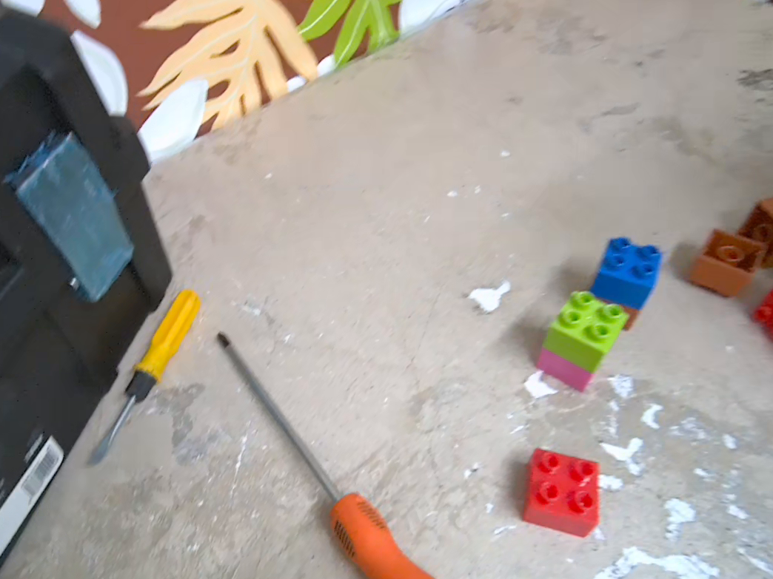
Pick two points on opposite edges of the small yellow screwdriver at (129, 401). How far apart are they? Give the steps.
Actual size ≈ 12.5 cm
Endpoints: (94, 463), (194, 293)
Size in pixels = √((194 - 94)² + (463 - 293)²) = 197 px
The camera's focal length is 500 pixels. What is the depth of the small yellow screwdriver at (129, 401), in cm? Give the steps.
Distance = focal length × actual size / size in pixels = 500 × 12.5 / 197 = 31.7 cm
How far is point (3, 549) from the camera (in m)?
0.26
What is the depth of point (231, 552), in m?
0.27
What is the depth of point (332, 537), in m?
0.27
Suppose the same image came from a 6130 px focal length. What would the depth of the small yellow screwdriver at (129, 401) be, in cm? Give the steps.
Distance = focal length × actual size / size in pixels = 6130 × 12.5 / 197 = 389.0 cm
